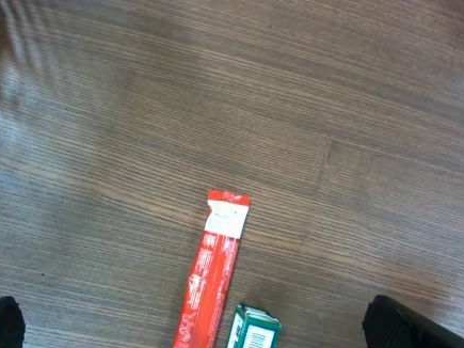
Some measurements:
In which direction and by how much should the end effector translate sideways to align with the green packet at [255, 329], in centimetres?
3.9 centimetres right.

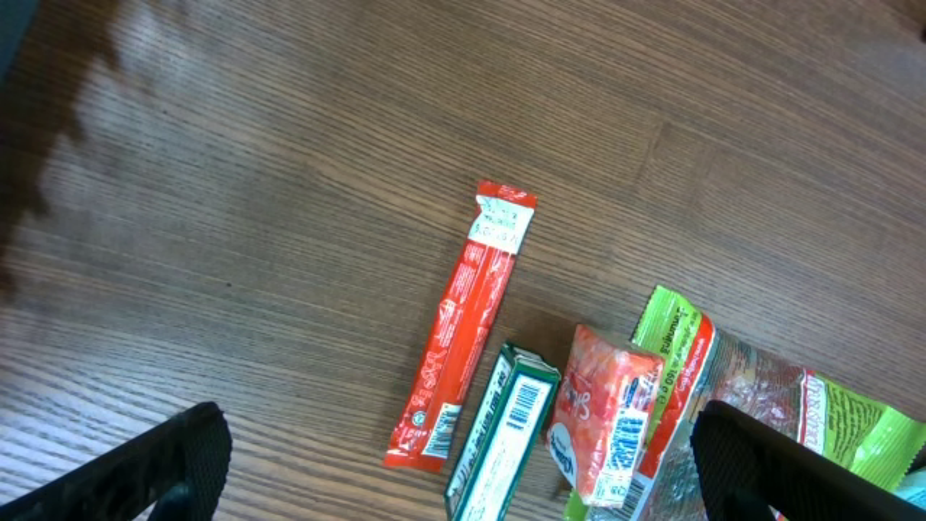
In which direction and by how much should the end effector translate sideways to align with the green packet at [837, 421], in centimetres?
21.1 centimetres right.

